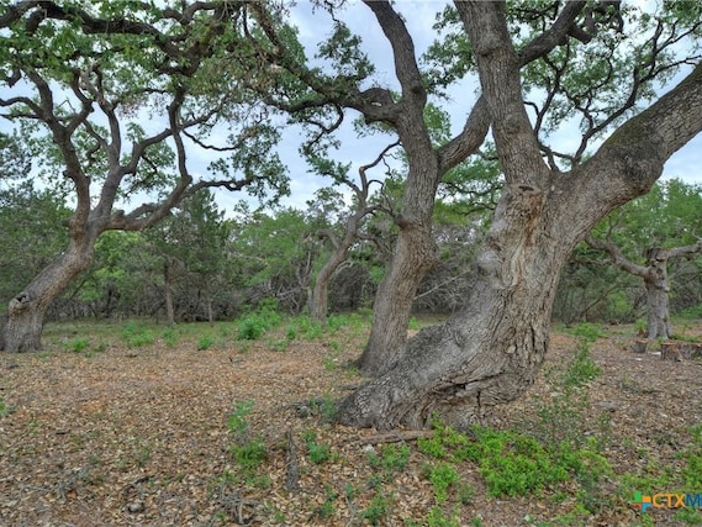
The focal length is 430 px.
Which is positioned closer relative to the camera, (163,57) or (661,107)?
(661,107)

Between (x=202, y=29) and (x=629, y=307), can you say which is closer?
(x=202, y=29)

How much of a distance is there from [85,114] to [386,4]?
21.8 feet

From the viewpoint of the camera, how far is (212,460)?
10.8ft

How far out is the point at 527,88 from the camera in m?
9.04

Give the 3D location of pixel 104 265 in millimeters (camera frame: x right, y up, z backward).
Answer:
(-9854, -103, -16742)

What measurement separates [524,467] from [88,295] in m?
18.1

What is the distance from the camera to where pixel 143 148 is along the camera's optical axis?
1001cm

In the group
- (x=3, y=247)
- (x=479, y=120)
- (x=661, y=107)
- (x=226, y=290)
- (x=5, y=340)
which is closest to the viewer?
(x=661, y=107)

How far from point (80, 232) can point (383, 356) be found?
7084 millimetres

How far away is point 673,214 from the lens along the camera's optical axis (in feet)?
49.2

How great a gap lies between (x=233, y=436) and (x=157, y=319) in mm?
19050

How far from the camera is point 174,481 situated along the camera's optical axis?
3.01 meters

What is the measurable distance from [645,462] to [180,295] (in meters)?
20.2

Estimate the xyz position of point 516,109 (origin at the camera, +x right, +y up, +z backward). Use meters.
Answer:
(1.37, 1.28, -3.58)

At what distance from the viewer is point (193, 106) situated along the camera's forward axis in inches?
393

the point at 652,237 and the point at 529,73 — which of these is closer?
the point at 529,73

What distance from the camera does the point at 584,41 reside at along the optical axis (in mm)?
5741

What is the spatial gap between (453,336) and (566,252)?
1.11m

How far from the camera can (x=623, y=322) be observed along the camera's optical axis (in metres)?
22.2

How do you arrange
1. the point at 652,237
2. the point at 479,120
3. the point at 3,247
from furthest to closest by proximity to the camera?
the point at 652,237 > the point at 3,247 > the point at 479,120

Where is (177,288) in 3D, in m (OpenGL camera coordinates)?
(-8.15, -1.16, -19.72)

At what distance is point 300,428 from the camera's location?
3.80 m
